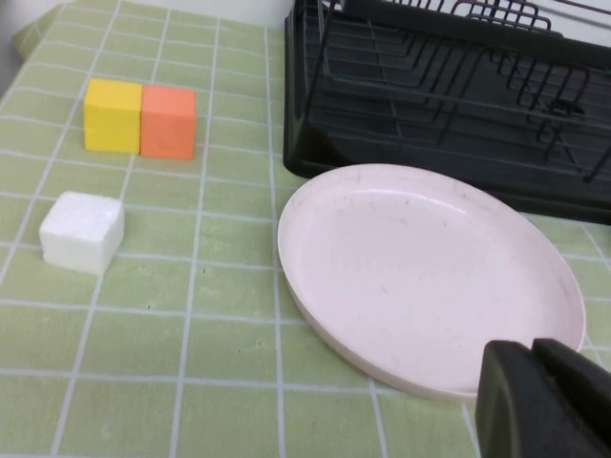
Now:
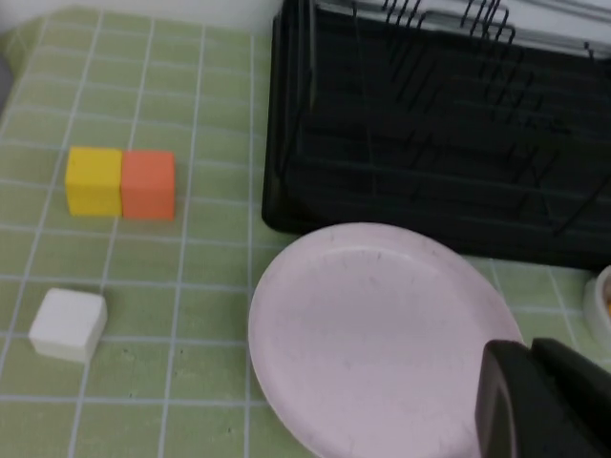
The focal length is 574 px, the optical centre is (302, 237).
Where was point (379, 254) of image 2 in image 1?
[407, 199]
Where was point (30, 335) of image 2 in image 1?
[40, 230]
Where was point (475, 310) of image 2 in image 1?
[513, 252]
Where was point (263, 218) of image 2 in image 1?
[284, 165]
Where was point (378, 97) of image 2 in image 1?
[395, 71]
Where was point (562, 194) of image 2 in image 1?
[587, 157]
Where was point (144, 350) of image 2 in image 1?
[163, 267]
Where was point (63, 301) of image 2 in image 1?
[78, 202]
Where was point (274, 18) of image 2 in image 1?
[286, 17]
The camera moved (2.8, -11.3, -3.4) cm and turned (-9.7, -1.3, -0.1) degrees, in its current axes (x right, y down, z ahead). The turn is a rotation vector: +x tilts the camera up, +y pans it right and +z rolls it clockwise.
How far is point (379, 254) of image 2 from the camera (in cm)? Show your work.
Match in image 1: (407, 199)
Lens distortion: small
Corrected for the turn = (407, 199) rotated by (9.7, 1.3, 0.1) degrees = (424, 99)
Disparity in y = 99 - 254 = -155 px
Pixels from centre = 99 - 237 = -138 px
Depth = (focal length * move down - pixels from centre * move ahead) / disparity = (574 * (-11.3) - (-138) * (-3.4)) / (-155) = (-6486.2 - 469.2) / (-155) = -6955.4 / (-155) = 44.9 cm
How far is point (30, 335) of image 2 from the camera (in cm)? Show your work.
Match in image 1: (40, 230)
Lens distortion: small
Corrected for the turn = (40, 230) rotated by (9.7, 1.3, 0.1) degrees = (52, 132)
Disparity in y = 132 - 335 = -203 px
Pixels from centre = 132 - 237 = -105 px
Depth = (focal length * move down - pixels from centre * move ahead) / disparity = (574 * (-11.3) - (-105) * (-3.4)) / (-203) = (-6486.2 - 357) / (-203) = -6843.2 / (-203) = 33.7 cm
